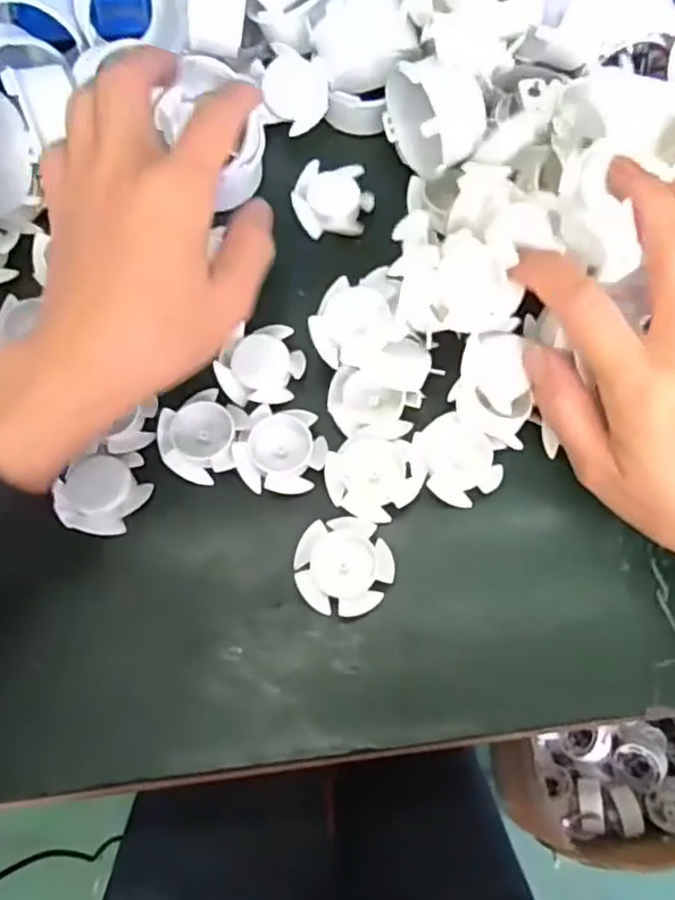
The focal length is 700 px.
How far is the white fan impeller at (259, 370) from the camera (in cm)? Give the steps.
Edge pixels: (212, 365), (306, 365)
Real size ≈ 4.3 cm
Size in pixels = 306 − 212 = 94 px
Distance = focal length × real size / size in pixels = 700 × 4.3 / 94 = 32.0 cm
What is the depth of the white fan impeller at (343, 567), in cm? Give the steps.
Edge pixels: (293, 567), (395, 567)
Real size ≈ 4.3 cm
Size in pixels = 395 − 293 = 102 px
Distance = focal length × real size / size in pixels = 700 × 4.3 / 102 = 29.5 cm
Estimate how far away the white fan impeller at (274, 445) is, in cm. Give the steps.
Edge pixels: (231, 450), (328, 450)
Real size ≈ 4.3 cm
Size in pixels = 328 − 231 = 97 px
Distance = focal length × real size / size in pixels = 700 × 4.3 / 97 = 31.0 cm
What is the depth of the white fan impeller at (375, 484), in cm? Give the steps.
Edge pixels: (323, 472), (426, 472)
Real size ≈ 4.5 cm
Size in pixels = 426 − 323 = 103 px
Distance = focal length × real size / size in pixels = 700 × 4.5 / 103 = 30.6 cm
